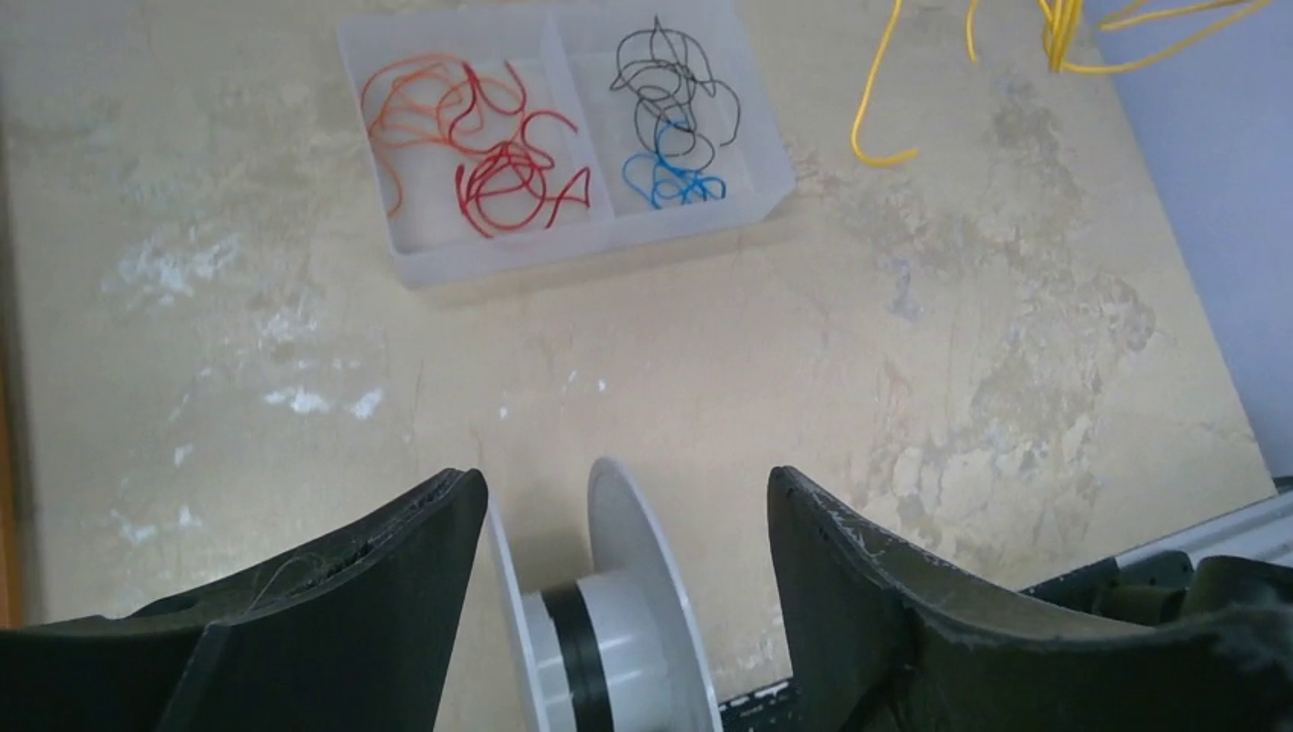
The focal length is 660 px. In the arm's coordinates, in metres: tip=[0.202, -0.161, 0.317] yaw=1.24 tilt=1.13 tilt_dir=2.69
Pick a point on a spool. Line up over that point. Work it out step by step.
Spool: at (612, 670)
Spot straight below the gripper: (525, 533)
Error right in the picture ≈ 0.033 m
Error up in the picture ≈ -0.065 m
Picture right, in the arm's axes = (cos(yaw), sin(yaw)) = (cos(1.24), sin(1.24)) = (0.325, 0.946)
Picture up, in the arm's axes = (-sin(yaw), cos(yaw)) = (-0.946, 0.325)
Move = error right × picture right + error up × picture up = 0.033 × (0.325, 0.946) + (-0.065) × (-0.946, 0.325) = (0.072, 0.010) m
New position = tip + move = (0.202, -0.161) + (0.072, 0.010) = (0.274, -0.151) m
Length of the move = √(0.072² + 0.010²) = 0.073 m
Lined up already (within 0.02 m)? 0.073 ≥ 0.02, so no
